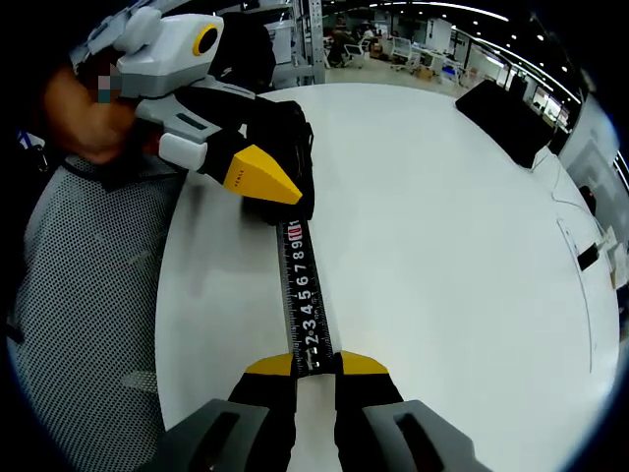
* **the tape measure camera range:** 105 millimeters
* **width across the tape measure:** 23 millimeters
